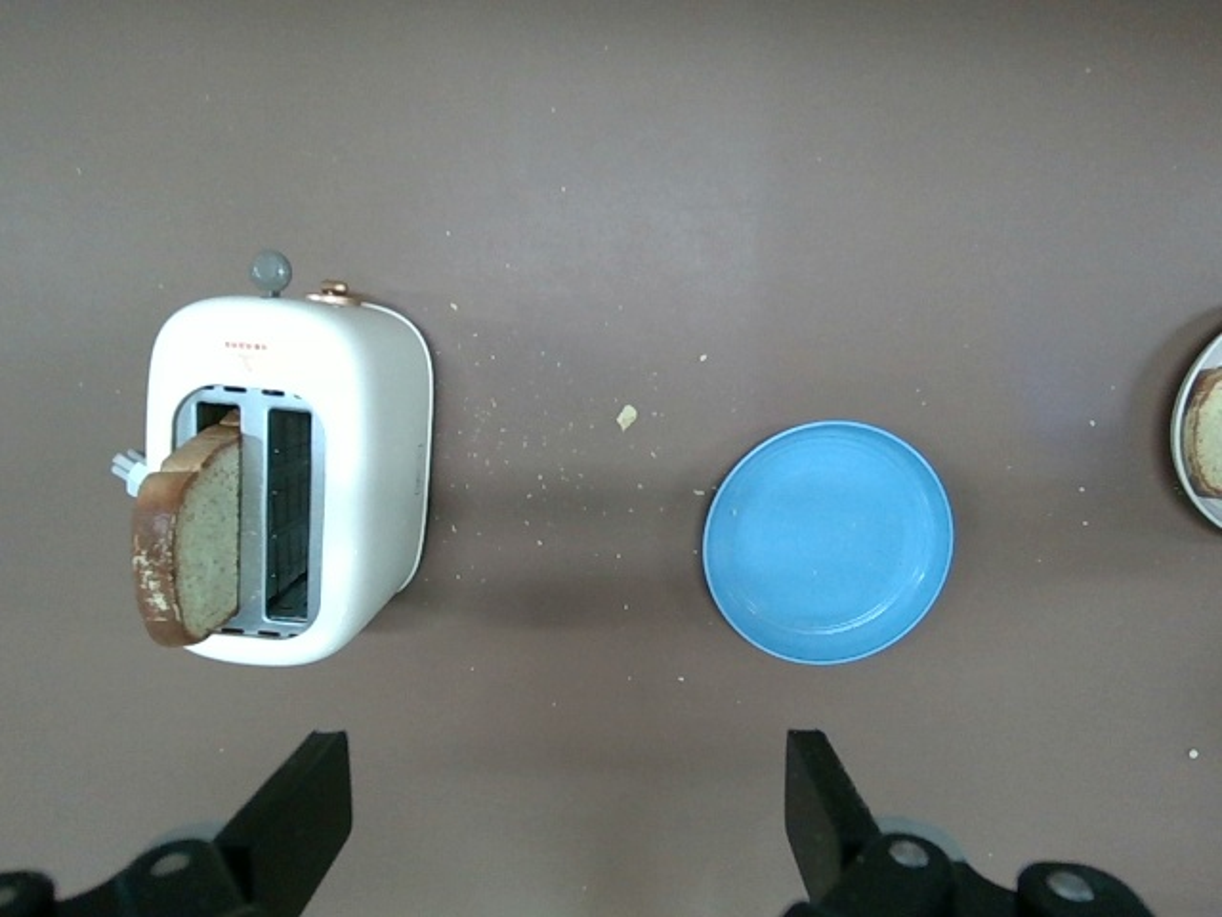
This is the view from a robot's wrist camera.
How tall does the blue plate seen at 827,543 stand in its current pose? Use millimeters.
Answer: I'd say 17 mm.
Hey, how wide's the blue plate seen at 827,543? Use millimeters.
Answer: About 198 mm across.
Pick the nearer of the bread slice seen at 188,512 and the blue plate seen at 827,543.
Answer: The bread slice is closer to the camera.
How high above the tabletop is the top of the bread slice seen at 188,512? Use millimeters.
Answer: It reaches 236 mm.
